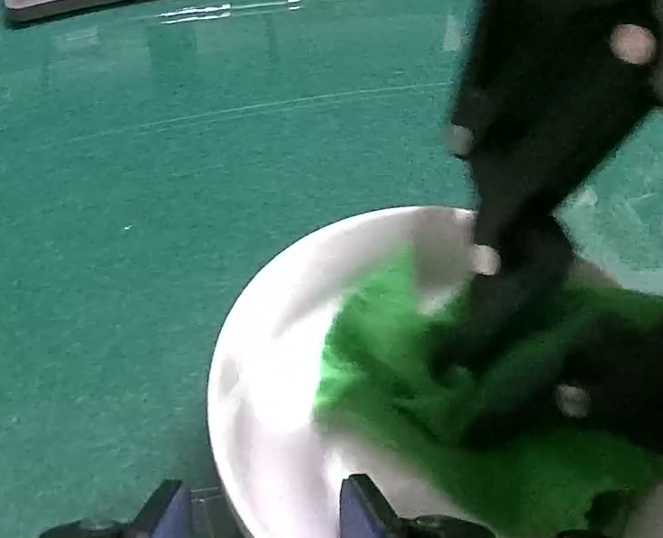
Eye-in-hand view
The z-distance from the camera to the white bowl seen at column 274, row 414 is 15.7 cm.
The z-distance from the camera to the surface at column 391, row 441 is 16.6 cm.
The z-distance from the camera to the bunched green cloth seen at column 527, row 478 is 15.5 cm.
